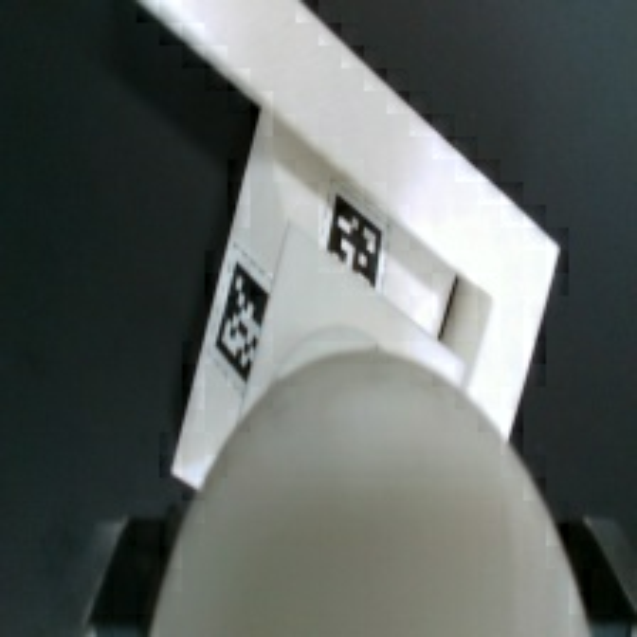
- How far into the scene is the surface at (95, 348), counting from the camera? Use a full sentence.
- The distance from the camera to the surface at (95, 348) comes out to 17.4 centimetres.
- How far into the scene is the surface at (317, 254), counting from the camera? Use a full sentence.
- The distance from the camera to the surface at (317, 254) comes out to 11.8 centimetres.
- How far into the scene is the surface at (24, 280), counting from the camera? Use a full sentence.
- The distance from the camera to the surface at (24, 280) comes out to 16.8 centimetres.
